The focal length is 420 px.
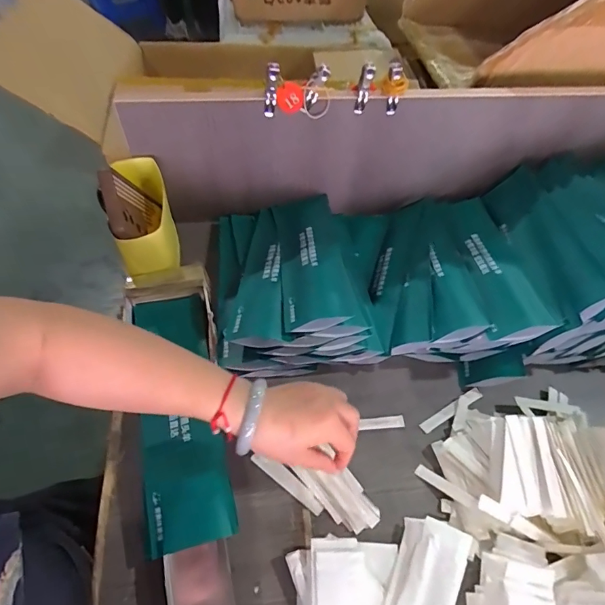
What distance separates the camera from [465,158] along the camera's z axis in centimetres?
62.1

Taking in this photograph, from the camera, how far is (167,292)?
528 millimetres

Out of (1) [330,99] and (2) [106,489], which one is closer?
(2) [106,489]

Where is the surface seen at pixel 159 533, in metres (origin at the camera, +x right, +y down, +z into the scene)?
(-0.132, 0.212, 0.387)

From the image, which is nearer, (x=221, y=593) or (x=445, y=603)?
(x=445, y=603)

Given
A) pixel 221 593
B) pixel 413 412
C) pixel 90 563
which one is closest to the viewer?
pixel 90 563

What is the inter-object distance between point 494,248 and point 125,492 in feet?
1.740

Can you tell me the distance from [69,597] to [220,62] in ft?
3.050

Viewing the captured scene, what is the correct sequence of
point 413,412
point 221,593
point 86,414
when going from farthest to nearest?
point 86,414, point 221,593, point 413,412

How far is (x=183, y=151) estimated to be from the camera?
595 millimetres

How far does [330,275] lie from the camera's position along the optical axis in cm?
50.4

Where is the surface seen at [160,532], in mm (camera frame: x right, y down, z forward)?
(-131, 212, 388)

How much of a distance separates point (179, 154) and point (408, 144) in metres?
0.327

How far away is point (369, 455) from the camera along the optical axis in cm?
47.2

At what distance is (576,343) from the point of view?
1.630 feet

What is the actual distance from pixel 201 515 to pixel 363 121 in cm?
50.3

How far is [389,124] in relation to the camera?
0.570 m

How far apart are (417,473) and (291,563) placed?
163 mm

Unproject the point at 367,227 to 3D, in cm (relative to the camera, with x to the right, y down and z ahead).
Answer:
(10.2, -11.8, 66.3)

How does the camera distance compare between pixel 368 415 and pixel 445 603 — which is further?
pixel 368 415

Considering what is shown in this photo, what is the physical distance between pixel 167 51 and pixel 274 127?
0.472 meters

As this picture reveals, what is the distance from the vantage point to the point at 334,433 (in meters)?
0.378

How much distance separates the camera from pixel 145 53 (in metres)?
0.896
